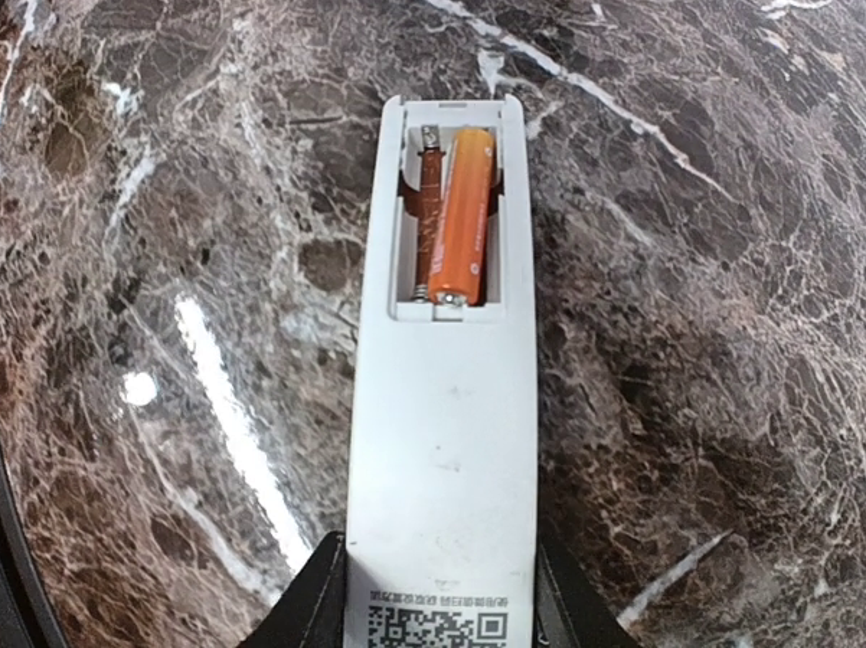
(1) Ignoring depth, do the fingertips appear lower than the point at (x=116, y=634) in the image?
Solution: no
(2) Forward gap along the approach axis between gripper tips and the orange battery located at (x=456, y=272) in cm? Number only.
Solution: 3.0
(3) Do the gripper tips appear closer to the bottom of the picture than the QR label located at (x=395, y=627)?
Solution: no
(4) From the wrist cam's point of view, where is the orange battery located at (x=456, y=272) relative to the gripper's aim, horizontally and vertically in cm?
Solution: right 0.3; up 5.0
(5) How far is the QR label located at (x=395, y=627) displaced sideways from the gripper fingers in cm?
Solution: left 0.8
